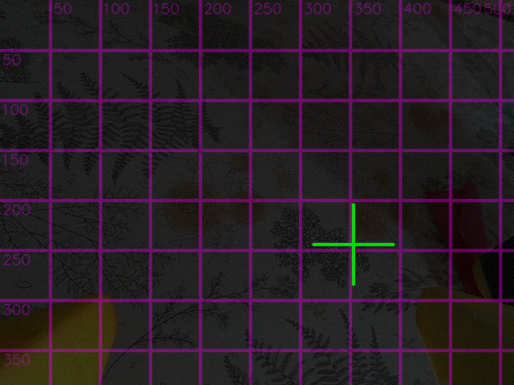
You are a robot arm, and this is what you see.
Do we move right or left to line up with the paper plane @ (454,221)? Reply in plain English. Right, that's it.
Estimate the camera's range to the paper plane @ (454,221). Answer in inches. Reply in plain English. Somewhere near 11.6 inches.
